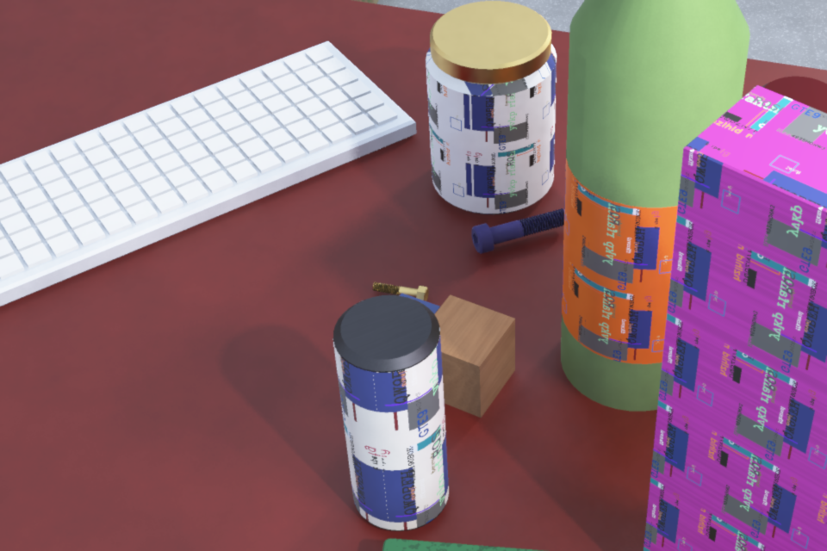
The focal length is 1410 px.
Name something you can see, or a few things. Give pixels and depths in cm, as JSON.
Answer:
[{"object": "cube", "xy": [475, 354], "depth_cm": 80.0}, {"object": "bolt", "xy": [514, 230], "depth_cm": 92.3}]

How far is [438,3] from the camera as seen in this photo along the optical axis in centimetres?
266.2

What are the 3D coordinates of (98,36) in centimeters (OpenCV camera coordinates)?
(-25.7, -19.5, 114.6)

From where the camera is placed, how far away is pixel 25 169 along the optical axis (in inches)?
39.08

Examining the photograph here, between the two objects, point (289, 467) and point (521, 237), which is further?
point (521, 237)

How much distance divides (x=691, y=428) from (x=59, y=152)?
1.825ft

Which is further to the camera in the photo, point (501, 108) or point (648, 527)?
point (501, 108)

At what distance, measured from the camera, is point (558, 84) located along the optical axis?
3.489 ft

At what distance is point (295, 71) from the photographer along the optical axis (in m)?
1.067

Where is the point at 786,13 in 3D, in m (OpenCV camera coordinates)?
(0.685, -0.481, 2.577)

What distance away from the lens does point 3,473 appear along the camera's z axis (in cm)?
81.0

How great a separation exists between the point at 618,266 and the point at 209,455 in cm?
26.0

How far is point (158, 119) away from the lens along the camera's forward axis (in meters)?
1.028

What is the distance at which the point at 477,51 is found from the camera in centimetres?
88.4

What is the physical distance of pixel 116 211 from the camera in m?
0.955

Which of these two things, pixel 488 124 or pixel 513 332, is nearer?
pixel 513 332

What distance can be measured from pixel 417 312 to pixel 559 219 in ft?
0.844

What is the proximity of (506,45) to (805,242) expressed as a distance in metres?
0.402
